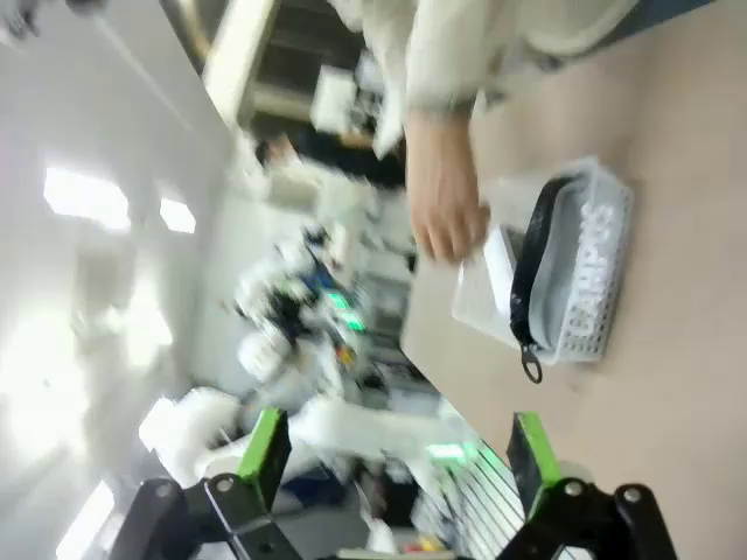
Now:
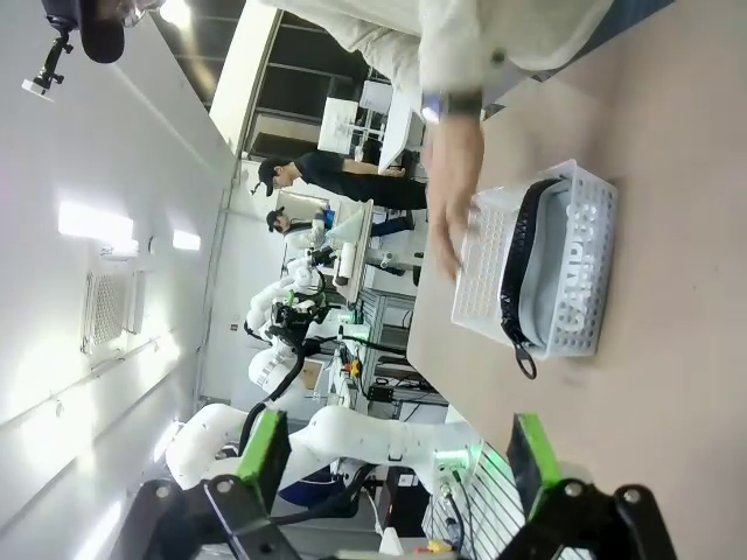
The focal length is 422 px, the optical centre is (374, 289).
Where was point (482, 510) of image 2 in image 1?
[476, 509]
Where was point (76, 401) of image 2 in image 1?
[65, 380]
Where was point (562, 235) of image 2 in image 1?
[576, 236]
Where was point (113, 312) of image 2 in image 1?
[104, 290]
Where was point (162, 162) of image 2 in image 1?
[157, 140]
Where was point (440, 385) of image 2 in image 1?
[437, 382]
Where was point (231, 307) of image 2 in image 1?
[221, 286]
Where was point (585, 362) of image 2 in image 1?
[592, 366]
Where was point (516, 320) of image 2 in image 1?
[525, 322]
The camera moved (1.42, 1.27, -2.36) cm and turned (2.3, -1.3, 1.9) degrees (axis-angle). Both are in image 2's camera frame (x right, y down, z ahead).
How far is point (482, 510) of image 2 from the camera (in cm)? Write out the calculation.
Match in image 1: (476, 509)
Lens distortion: too large to triangulate
Depth ≈ 83.3 cm
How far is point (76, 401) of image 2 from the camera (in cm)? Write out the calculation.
Match in image 1: (65, 380)
Lens distortion: too large to triangulate
Depth ≈ 220.1 cm
